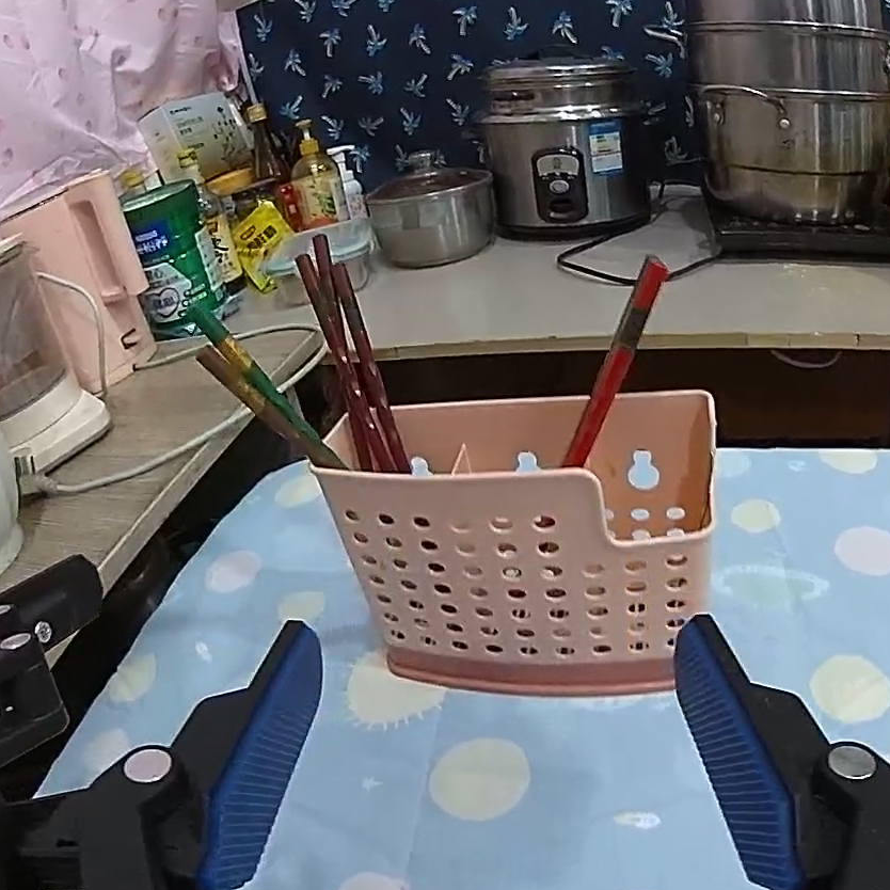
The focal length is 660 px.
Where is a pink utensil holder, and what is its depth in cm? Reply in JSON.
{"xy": [514, 576], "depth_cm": 30.7}
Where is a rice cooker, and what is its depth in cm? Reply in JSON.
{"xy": [561, 123], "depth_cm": 80.1}
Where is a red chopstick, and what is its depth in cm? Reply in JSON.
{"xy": [651, 277], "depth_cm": 26.8}
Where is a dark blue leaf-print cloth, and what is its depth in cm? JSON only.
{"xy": [378, 51], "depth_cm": 103.3}
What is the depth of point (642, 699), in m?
0.334
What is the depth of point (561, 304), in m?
0.718
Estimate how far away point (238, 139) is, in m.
1.103
